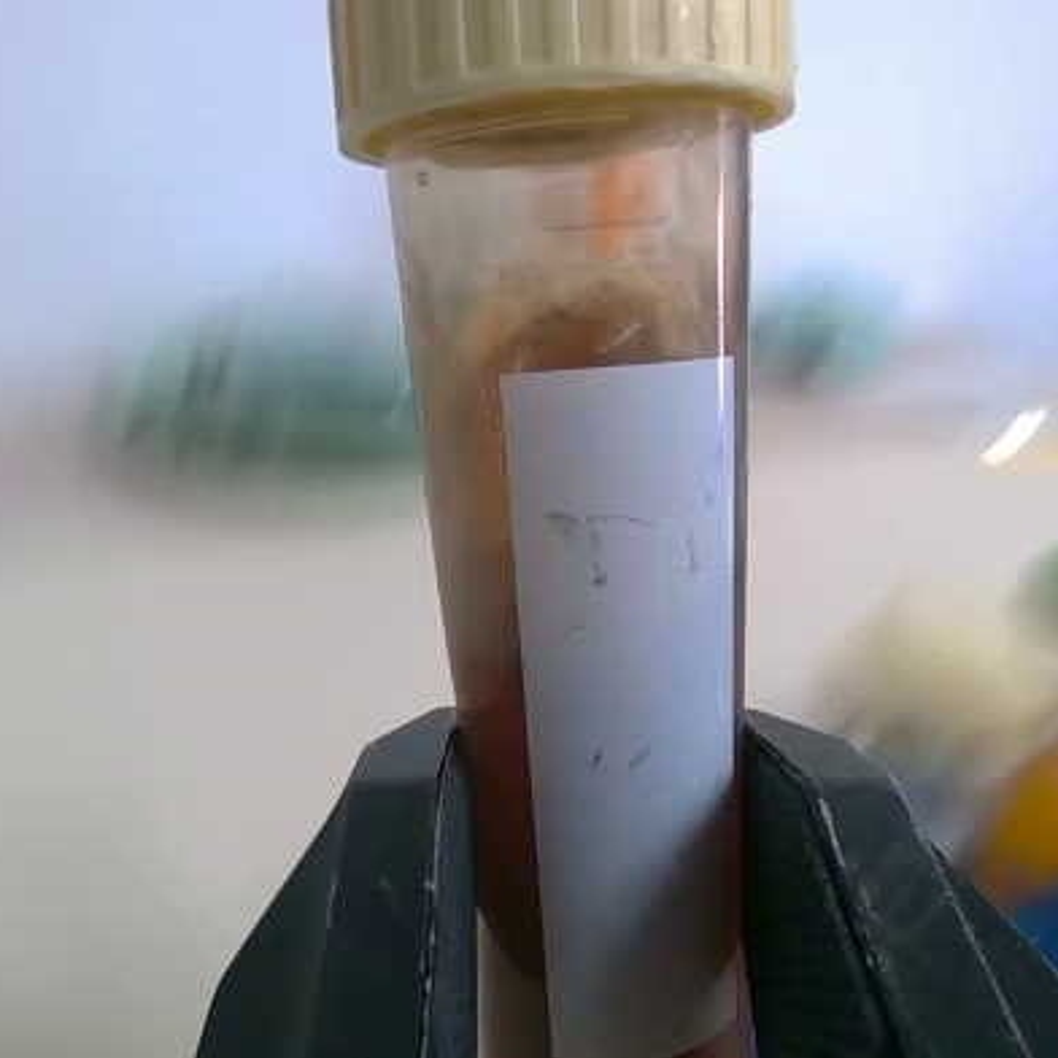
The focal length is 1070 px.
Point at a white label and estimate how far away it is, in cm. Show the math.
Pixel: (622, 700)
Opposite edges: (528, 722), (735, 706)
Size in the image = √((735 - 528)² + (722 - 706)²) = 208 px
Real size ≈ 1.6 cm
Depth = focal length × real size / size in the image = 1070 × 1.6 / 208 = 8.2 cm
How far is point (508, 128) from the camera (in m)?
0.07
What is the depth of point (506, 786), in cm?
8.4
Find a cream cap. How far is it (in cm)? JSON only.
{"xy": [560, 68], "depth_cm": 6.4}
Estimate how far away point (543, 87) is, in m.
0.06
